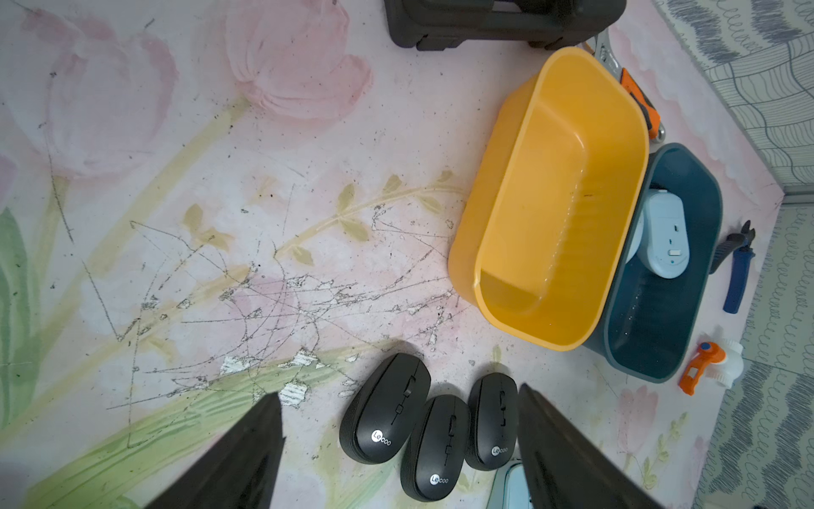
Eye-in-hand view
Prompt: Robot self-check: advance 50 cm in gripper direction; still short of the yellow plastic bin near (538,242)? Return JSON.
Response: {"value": false}

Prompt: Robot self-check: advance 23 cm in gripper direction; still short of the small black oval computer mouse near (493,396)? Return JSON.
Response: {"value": false}

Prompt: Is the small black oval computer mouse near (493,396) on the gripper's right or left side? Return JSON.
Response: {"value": "right"}

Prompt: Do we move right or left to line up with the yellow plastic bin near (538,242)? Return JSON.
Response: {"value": "right"}

